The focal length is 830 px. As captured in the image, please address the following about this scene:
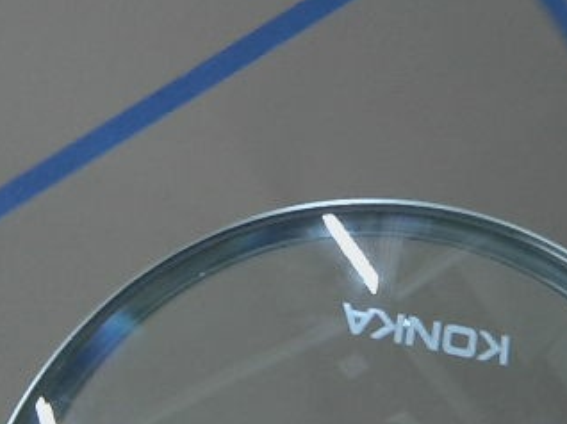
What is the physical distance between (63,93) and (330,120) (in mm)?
101

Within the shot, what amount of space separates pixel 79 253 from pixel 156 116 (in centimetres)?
5.9

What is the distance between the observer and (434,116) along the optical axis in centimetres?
30.5

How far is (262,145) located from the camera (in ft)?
1.016

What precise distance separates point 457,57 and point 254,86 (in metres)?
0.077

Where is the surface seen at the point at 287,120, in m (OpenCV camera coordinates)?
(0.002, -0.034, 0.309)

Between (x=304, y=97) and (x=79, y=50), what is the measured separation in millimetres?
87

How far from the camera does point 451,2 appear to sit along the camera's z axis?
305 millimetres

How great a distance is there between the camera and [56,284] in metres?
0.315

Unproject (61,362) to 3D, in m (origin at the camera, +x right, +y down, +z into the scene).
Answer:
(-0.060, 0.041, 0.230)

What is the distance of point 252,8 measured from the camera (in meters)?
0.312

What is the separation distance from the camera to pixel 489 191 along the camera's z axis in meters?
0.302

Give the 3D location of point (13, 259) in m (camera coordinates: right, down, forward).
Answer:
(-0.101, 0.018, 0.317)

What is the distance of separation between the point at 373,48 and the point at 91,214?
0.401 ft

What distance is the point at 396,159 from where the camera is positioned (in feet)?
1.002

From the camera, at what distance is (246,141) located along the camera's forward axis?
31.0 cm

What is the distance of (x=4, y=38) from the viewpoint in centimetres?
32.0

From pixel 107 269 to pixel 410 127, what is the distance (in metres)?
0.125
